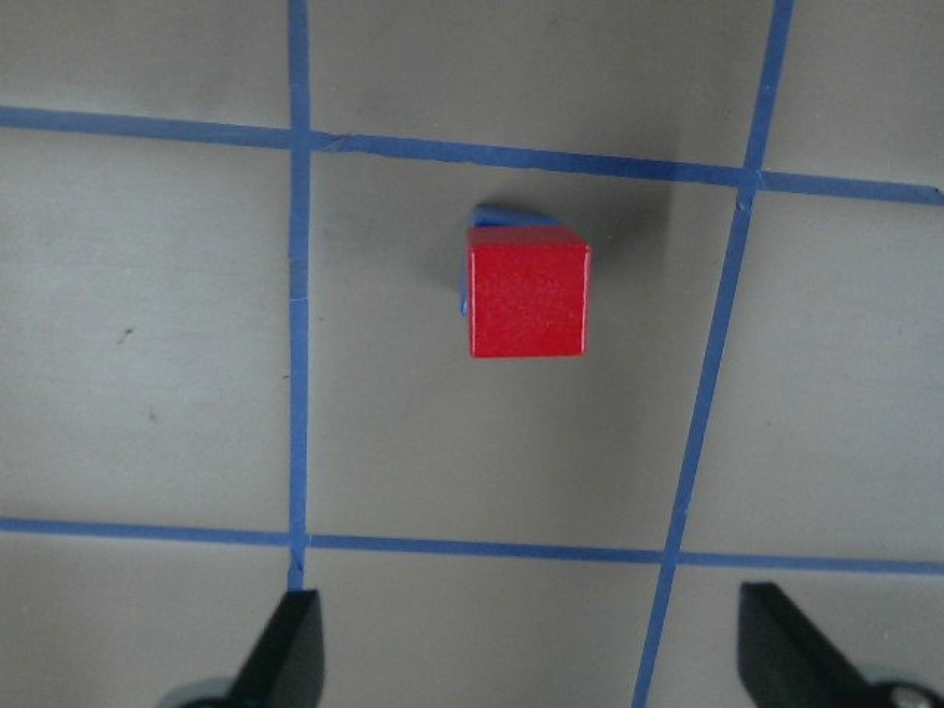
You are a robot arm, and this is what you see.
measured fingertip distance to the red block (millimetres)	144
